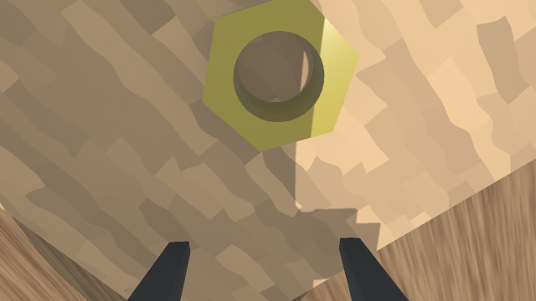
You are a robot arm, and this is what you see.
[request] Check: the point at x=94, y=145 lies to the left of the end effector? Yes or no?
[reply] yes
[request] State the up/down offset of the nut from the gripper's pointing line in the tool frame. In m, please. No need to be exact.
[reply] 0.05 m up
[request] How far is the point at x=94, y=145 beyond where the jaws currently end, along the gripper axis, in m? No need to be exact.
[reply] 0.02 m
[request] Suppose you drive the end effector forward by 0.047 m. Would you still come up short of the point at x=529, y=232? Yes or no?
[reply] no
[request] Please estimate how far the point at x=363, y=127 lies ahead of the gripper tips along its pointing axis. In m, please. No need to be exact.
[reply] 0.02 m
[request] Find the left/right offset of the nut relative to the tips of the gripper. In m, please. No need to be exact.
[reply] 0.01 m to the right
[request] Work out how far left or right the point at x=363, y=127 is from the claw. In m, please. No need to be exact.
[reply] 0.04 m to the right
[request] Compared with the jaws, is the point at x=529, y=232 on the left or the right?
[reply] right
